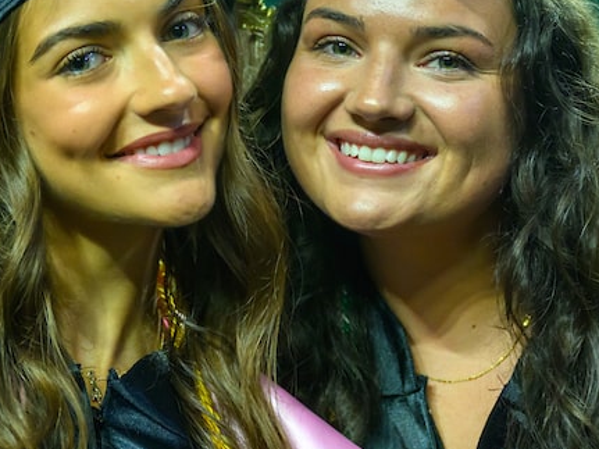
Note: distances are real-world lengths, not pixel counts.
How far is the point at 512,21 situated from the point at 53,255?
0.69 metres

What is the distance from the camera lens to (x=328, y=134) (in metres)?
2.23

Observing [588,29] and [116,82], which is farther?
[588,29]

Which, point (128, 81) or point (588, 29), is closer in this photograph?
point (128, 81)

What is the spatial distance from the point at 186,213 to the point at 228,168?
0.59 feet

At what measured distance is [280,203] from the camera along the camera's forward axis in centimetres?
237

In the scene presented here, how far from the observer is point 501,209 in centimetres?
240

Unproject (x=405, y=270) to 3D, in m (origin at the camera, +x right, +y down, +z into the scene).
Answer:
(0.15, 0.06, 2.38)

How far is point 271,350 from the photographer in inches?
85.8

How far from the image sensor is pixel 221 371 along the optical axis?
2.14 meters

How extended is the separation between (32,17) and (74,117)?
0.44 feet

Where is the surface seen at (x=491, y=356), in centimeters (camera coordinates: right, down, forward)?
(26, 18, 237)

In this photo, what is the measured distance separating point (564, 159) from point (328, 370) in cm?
43

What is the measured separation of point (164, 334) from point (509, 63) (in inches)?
22.8

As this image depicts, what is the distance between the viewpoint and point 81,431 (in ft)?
6.53

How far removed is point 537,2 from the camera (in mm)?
2297

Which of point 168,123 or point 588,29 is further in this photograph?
point 588,29

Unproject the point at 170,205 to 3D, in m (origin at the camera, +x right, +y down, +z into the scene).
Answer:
(-0.15, -0.02, 1.99)

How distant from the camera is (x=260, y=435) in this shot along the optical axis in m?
2.09

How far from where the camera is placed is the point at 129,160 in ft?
6.54

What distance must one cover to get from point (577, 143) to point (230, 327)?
55cm
